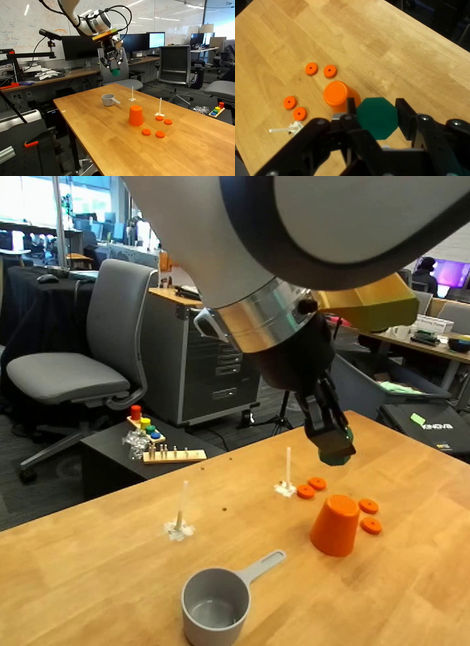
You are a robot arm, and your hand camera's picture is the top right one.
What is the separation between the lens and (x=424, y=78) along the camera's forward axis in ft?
1.397

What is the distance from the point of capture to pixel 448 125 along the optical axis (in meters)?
0.121

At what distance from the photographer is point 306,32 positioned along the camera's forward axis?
1.824 ft

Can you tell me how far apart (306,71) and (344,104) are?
18.7cm

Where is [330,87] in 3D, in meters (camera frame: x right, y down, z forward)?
(-0.047, 0.000, 0.383)

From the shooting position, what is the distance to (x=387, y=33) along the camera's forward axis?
0.486 meters

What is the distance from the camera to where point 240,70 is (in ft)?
1.894

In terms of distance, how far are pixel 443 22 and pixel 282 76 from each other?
0.631 metres

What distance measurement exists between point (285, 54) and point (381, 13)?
1.018 ft

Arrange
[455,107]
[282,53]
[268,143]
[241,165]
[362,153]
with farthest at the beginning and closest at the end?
[241,165], [282,53], [268,143], [455,107], [362,153]

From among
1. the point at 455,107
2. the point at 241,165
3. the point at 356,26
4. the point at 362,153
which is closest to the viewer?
the point at 362,153

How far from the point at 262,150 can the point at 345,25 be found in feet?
1.380

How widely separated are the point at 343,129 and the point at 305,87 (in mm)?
405

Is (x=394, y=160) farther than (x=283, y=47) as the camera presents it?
No

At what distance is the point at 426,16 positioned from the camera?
134.8cm

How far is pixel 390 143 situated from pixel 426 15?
4.087 ft

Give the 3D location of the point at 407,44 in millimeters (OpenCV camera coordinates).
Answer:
(139, -110, 462)

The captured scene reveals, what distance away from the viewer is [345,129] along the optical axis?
0.111 metres

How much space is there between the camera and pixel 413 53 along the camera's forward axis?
451 mm

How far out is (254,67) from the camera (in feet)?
1.863

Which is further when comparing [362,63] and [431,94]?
[362,63]

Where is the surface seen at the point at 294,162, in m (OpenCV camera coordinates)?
(-0.028, 0.035, 0.083)

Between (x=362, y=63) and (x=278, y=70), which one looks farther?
(x=278, y=70)
